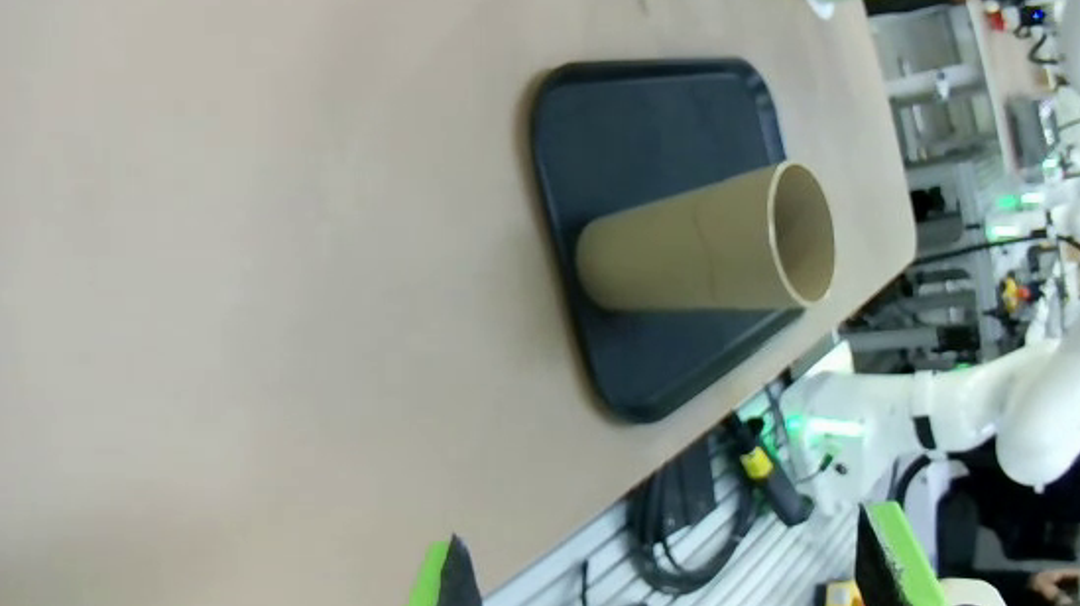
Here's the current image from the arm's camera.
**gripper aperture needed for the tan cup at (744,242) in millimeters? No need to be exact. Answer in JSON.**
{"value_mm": 71}

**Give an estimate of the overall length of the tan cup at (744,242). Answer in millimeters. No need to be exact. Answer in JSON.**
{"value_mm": 168}

